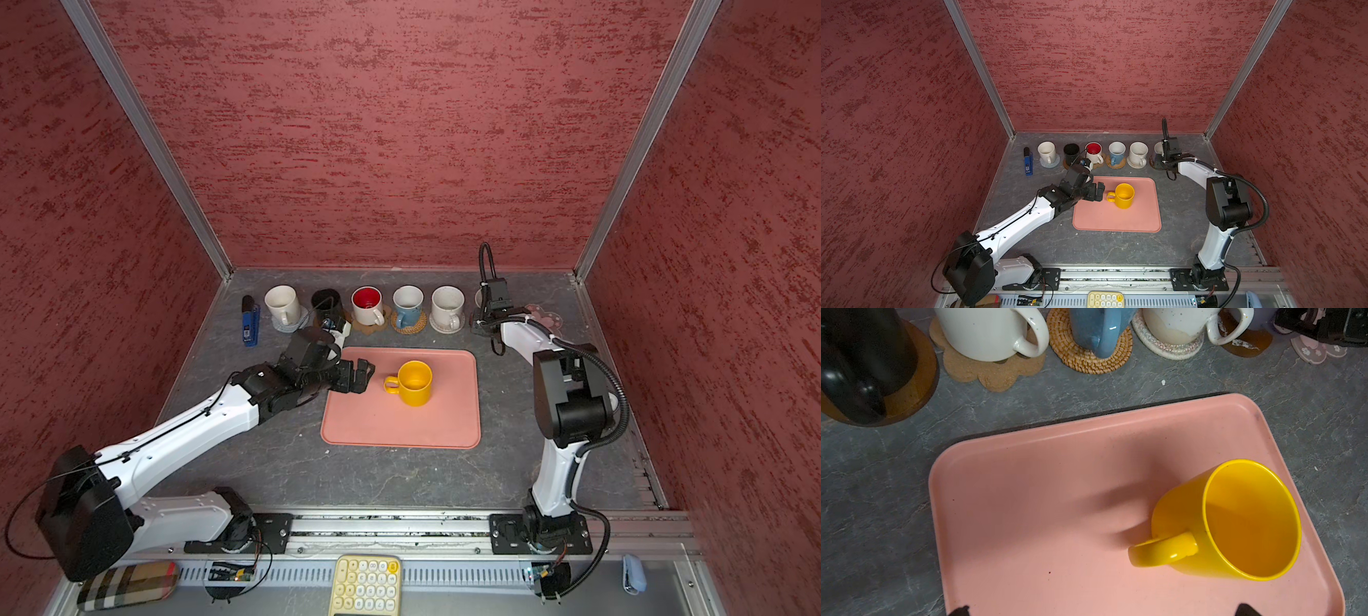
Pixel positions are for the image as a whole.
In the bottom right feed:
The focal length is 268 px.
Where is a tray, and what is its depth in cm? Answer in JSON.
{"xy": [1053, 521], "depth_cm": 25.2}
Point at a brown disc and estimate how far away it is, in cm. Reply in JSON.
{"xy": [1247, 343], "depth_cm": 37.7}
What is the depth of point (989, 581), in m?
0.225
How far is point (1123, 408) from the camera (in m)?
0.312
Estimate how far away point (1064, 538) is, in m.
0.250
